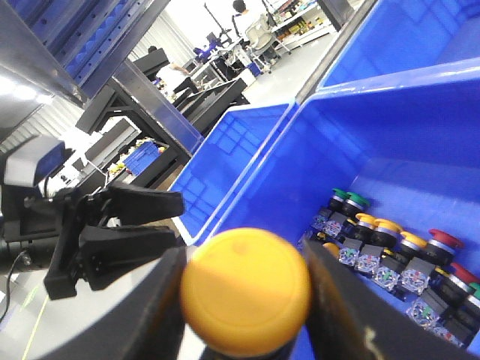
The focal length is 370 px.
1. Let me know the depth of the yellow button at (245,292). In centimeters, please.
9.9 cm.
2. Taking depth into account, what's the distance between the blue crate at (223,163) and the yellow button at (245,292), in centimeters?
94.2 cm.
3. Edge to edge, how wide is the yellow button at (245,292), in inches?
1.4 in.
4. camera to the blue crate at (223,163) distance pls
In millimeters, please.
1038 mm.
